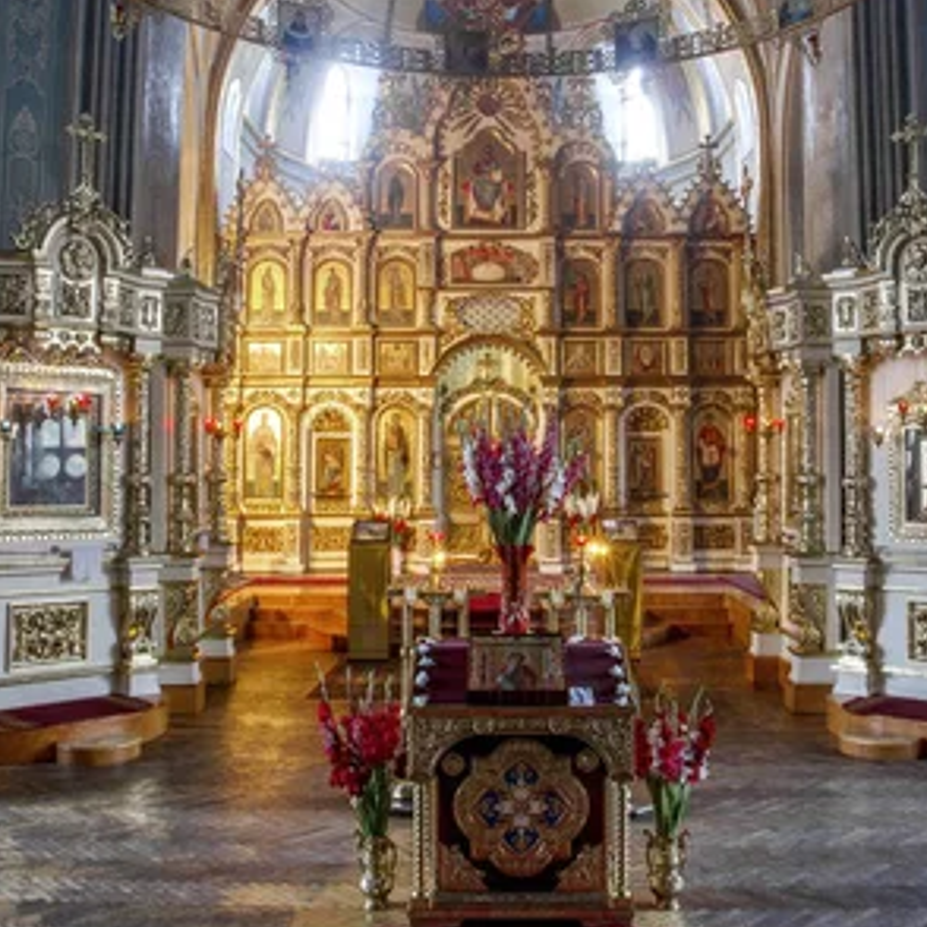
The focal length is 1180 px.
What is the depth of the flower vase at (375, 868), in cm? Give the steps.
Edge pixels: (377, 835), (379, 910)
True span ≈ 35.9 cm
Apparent span = √((379 - 377)² + (910 - 835)²) = 75 px
Depth = focal length · true span / apparent span = 1180 · 35.9 / 75 = 564.8 cm
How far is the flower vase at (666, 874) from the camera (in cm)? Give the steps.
Edge pixels: (667, 835), (665, 910)
True span ≈ 36.1 cm
Apparent span = √((667 - 665)² + (910 - 835)²) = 75 px
Depth = focal length · true span / apparent span = 1180 · 36.1 / 75 = 568.0 cm
